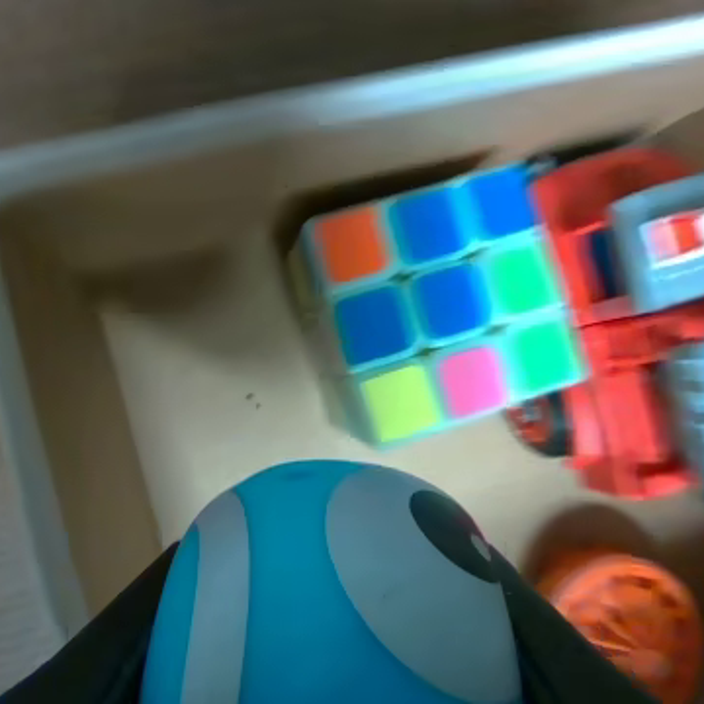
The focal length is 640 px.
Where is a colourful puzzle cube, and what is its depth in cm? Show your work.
Location: (425, 274)
Opposite edges: (401, 193), (466, 419)
Size in pixels = sqrt((466 - 401)^2 + (419 - 193)^2) = 235 px
Actual size: about 5.5 cm
Depth = focal length * actual size / size in pixels = 640 * 5.5 / 235 = 15.0 cm
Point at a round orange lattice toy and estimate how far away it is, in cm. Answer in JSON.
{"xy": [616, 595], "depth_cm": 18.3}
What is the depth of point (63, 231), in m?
0.144
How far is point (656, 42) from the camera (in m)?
0.129
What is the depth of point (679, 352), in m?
0.147
